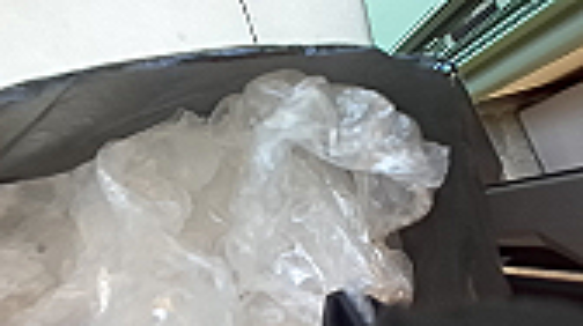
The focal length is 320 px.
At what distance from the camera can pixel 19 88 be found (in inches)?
5.12

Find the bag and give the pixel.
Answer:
(296, 192)

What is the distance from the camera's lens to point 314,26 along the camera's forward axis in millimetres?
910

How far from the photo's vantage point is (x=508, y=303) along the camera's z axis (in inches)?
2.80

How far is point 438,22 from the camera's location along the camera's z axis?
76.4cm

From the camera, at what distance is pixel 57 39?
2.373ft
